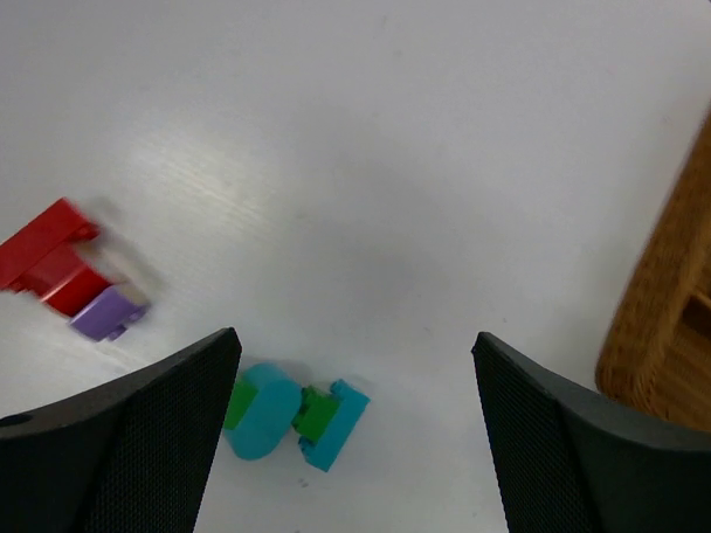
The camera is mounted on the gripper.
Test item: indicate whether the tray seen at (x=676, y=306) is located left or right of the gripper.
Right.
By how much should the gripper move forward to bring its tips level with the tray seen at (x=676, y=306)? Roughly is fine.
16 cm.
